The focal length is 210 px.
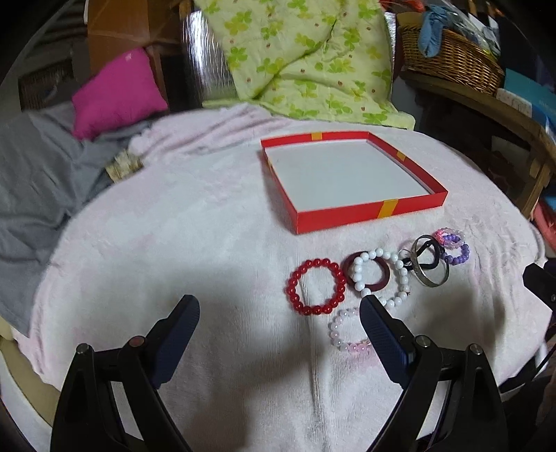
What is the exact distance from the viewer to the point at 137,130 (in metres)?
0.51

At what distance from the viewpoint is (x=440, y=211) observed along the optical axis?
264 millimetres

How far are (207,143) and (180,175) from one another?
16.6cm

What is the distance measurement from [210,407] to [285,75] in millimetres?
978

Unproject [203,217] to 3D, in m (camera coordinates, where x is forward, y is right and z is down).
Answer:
(0.289, -0.105, -0.029)

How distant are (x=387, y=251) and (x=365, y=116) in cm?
61.9

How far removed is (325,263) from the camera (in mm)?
217

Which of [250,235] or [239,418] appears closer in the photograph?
[239,418]

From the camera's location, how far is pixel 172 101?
29.48 inches

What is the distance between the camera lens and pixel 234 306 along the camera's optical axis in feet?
0.64

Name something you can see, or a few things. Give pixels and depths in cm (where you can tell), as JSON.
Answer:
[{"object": "white bead bracelet", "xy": [403, 275]}, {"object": "empty red box", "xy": [368, 214], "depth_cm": 24.8}, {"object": "red bead bracelet", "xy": [342, 290]}, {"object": "green flowered quilt", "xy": [295, 59], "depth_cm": 64.8}, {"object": "dark red ring", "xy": [381, 283]}, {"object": "magenta pillow", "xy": [115, 94]}]

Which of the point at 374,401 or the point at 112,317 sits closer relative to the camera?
the point at 374,401

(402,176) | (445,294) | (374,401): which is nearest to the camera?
(374,401)

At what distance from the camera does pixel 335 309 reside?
186 mm

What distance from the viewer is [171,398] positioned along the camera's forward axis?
130 mm

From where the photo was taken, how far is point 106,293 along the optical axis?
0.20 metres

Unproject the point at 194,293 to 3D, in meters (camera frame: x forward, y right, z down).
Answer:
(0.205, -0.087, 0.057)

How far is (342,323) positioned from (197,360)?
0.13 metres
